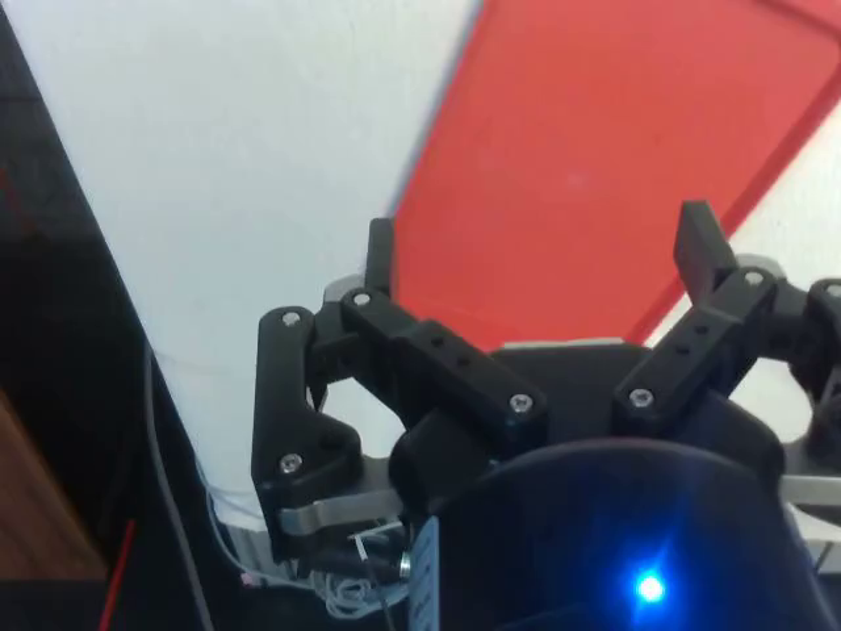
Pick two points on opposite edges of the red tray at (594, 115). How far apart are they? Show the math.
Real span ≈ 27.2 cm
Edges: (414, 174), (777, 174)
Span in the image = 777 − 414 = 363 px
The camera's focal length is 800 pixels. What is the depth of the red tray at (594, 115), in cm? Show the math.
Distance = focal length × real span / span in the image = 800 × 27.2 / 363 = 59.9 cm
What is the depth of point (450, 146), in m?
0.594
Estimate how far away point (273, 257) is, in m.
0.675
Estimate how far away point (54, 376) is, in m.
1.506
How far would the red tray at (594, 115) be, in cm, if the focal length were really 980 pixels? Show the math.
Distance = focal length × real span / span in the image = 980 × 27.2 / 363 = 73.4 cm
